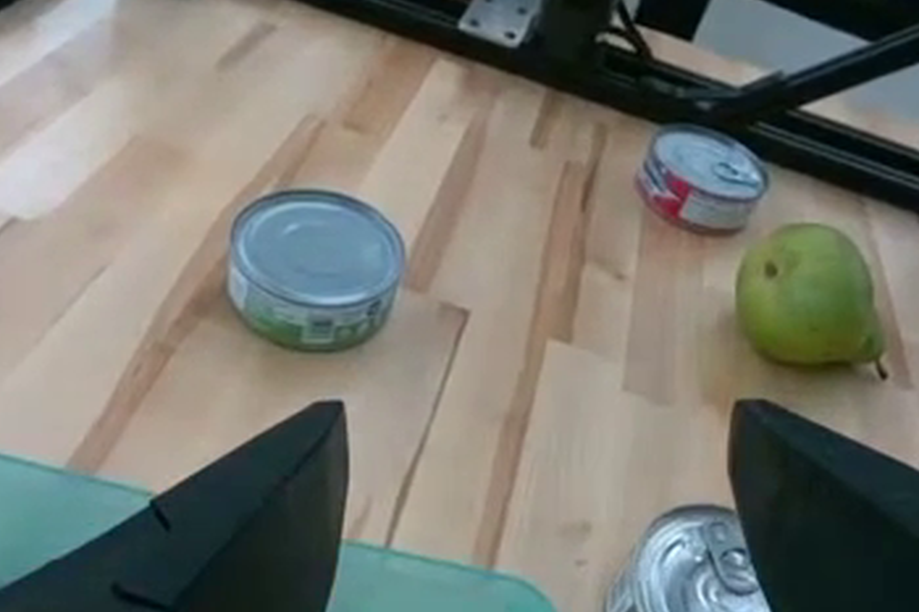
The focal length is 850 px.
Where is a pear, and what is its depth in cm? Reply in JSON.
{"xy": [810, 319], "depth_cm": 45.6}
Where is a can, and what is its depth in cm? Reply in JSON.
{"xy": [313, 240], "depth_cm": 41.8}
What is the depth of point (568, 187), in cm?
57.0
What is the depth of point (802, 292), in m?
0.457
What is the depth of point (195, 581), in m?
0.061
